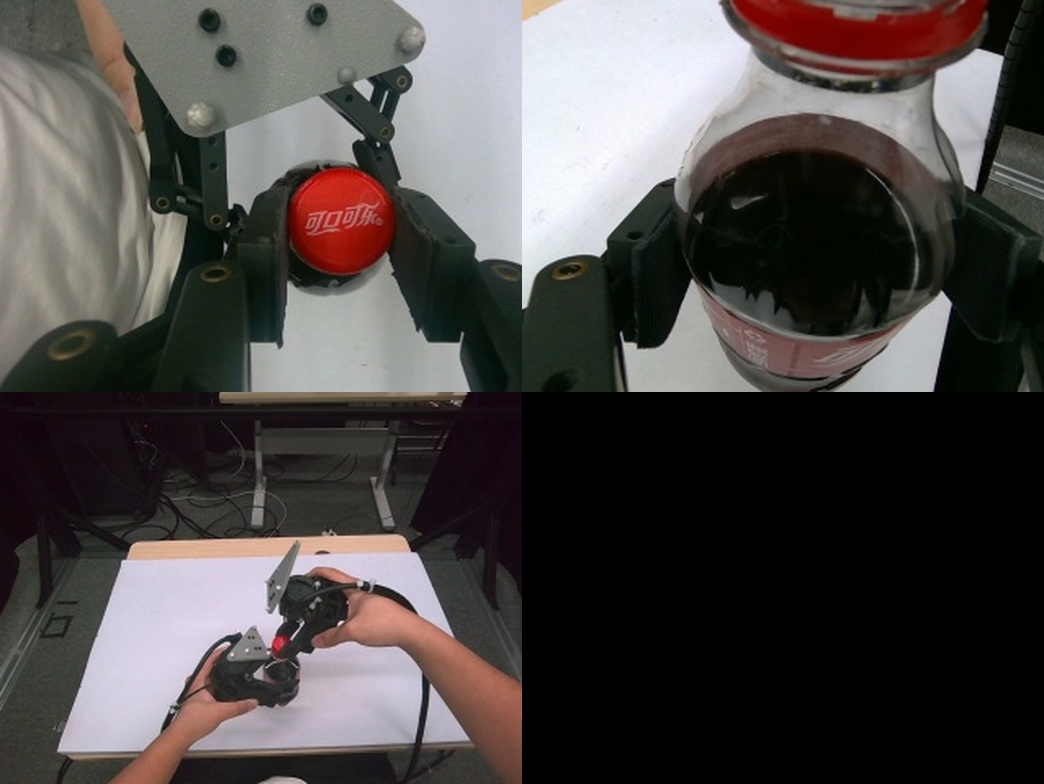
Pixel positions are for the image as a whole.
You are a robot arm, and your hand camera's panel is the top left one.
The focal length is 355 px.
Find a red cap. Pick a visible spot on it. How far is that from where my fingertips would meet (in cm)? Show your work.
Where the fingertips would meet: at (335, 223), depth ≈ 11.2 cm
Red cap: at (338, 228), depth ≈ 9.9 cm
Ahead = object depth - fingertip depth = 9.9 - 11.2 = -1.3 cm
Right of the fingertips ≈ 0.0 cm
Down from the fingertips ≈ 0.0 cm
Total distance = sqrt(ahead^2 + right^2 + down^2) = sqrt((-1.3)^2 + 0.0^2 + 0.0^2) = 1.3 cm
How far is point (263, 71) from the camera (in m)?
0.111
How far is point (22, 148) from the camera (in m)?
0.254
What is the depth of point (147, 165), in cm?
33.1
